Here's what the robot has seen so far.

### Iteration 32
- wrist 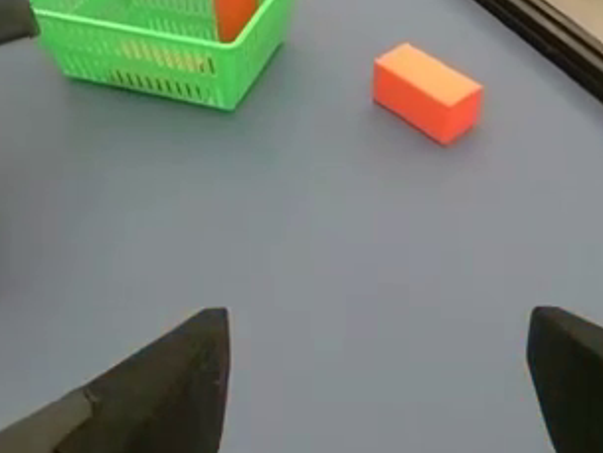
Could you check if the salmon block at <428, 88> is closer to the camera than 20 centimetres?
no
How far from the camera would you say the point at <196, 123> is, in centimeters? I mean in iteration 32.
about 38.6 centimetres
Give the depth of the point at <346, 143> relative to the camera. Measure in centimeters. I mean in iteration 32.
about 37.0 centimetres

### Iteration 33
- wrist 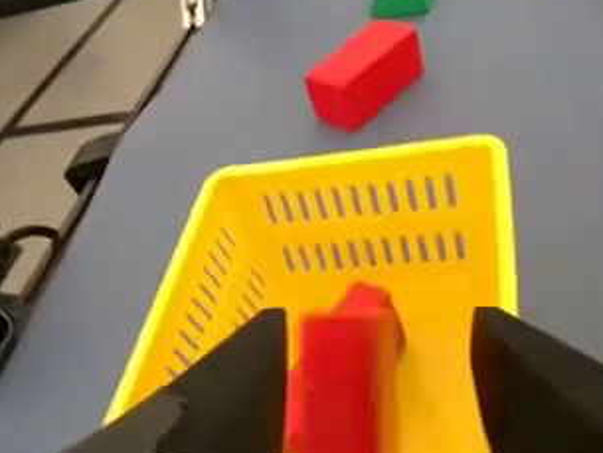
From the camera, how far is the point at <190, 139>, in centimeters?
about 38.3 centimetres

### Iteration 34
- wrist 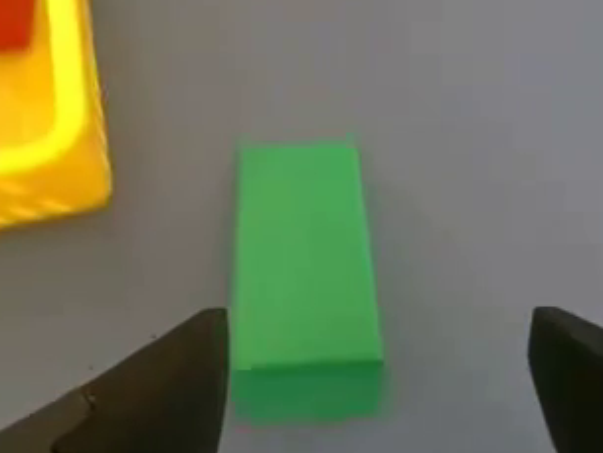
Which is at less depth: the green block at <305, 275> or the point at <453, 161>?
the green block at <305, 275>
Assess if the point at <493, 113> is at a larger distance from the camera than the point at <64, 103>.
yes

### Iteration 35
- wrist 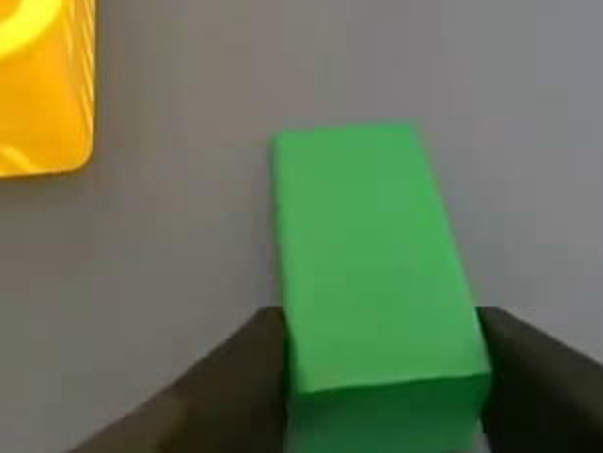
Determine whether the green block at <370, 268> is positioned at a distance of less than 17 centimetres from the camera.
yes
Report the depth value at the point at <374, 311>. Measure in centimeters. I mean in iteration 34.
about 12.6 centimetres
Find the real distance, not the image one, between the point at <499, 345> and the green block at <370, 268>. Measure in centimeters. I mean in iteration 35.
about 2.4 centimetres
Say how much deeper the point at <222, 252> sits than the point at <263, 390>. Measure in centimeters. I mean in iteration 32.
about 5.0 centimetres
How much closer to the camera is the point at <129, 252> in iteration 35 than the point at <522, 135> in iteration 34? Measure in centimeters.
3.4 centimetres
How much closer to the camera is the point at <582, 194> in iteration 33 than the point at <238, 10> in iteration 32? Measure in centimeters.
15.3 centimetres
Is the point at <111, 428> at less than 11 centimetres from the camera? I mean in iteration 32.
yes
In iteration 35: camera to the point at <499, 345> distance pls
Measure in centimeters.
about 9.1 centimetres
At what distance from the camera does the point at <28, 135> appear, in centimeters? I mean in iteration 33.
about 190.2 centimetres
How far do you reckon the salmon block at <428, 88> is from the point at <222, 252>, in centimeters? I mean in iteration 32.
about 14.7 centimetres
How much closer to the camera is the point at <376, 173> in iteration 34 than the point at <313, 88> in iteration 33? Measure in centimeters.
18.0 centimetres
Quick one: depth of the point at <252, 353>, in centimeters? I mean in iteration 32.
about 28.1 centimetres
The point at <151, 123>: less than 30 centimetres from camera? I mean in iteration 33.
no
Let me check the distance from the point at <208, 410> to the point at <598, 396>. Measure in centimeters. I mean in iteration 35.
about 4.3 centimetres
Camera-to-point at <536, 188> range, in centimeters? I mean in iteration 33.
about 26.6 centimetres
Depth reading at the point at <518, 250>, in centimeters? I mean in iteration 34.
about 14.9 centimetres
